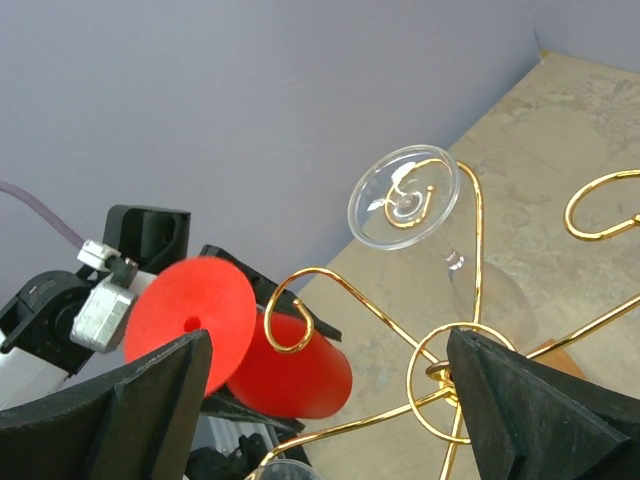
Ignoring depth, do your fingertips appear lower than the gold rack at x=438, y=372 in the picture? No.
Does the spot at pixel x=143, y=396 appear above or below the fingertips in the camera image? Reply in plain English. The spot at pixel x=143, y=396 appears below the fingertips in the camera image.
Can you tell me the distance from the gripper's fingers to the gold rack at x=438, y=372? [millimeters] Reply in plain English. The distance from the fingertips to the gold rack at x=438, y=372 is 80 mm.
